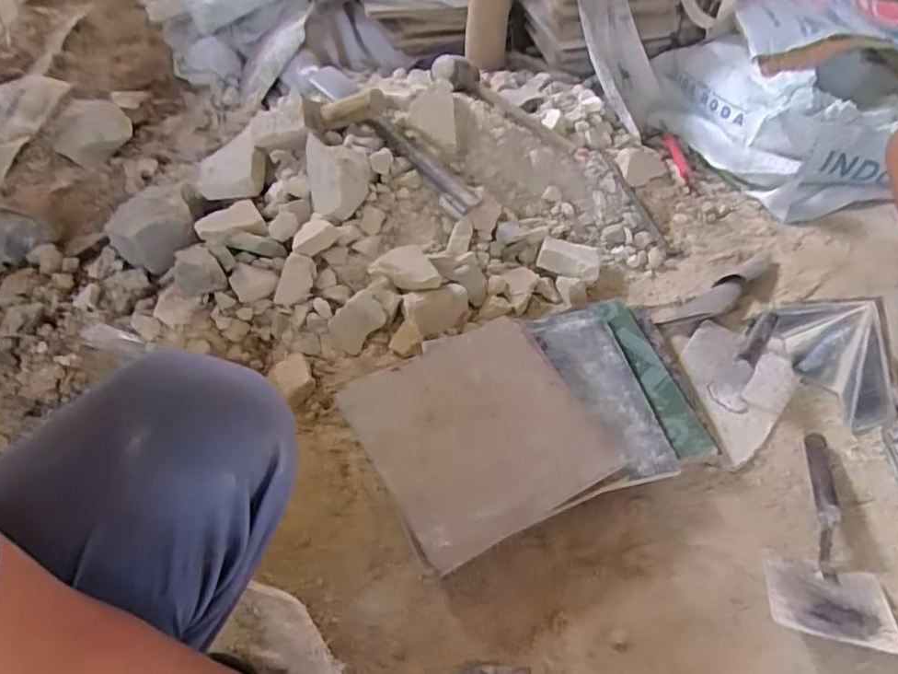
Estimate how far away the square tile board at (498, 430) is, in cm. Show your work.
Opposite edges: (386, 487), (566, 384)
Actual size across the line of sight: about 24.4 cm
Size in the image = sqrt((566 - 386)^2 + (487 - 384)^2) = 207 px
Focal length: about 630 px
Distance from the camera = focal length * actual size / size in the image = 630 * 24.4 / 207 = 74.3 cm
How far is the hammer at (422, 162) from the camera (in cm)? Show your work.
Opposite edges: (315, 85), (469, 211)
Actual size across the line of sight: about 31.1 cm
Size in the image = sqrt((469 - 315)^2 + (211 - 85)^2) = 199 px
Distance from the camera = focal length * actual size / size in the image = 630 * 31.1 / 199 = 98.5 cm
